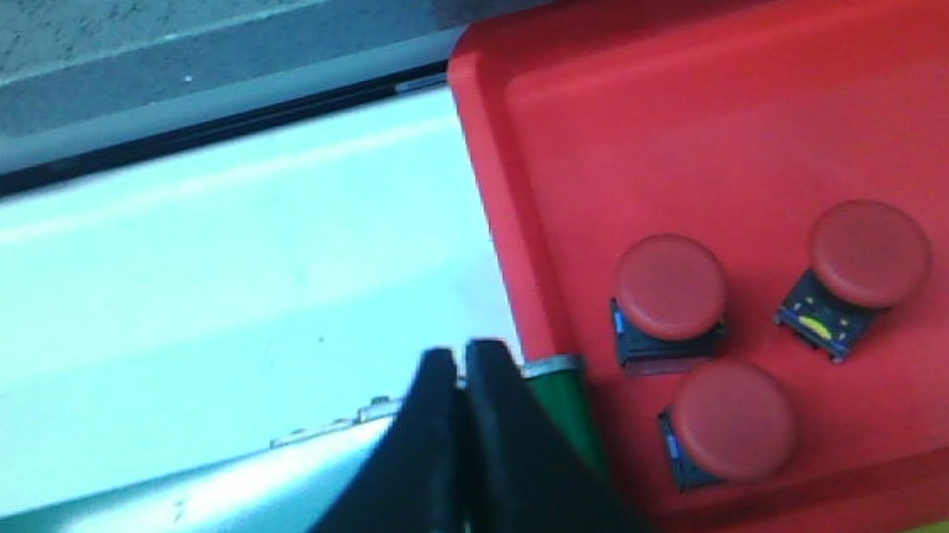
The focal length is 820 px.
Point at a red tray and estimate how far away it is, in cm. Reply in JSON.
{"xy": [715, 102], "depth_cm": 38.2}
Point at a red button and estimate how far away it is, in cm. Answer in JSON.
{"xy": [734, 420], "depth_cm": 25.0}
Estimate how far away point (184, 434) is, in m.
0.356
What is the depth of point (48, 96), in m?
0.349
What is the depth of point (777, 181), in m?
0.361
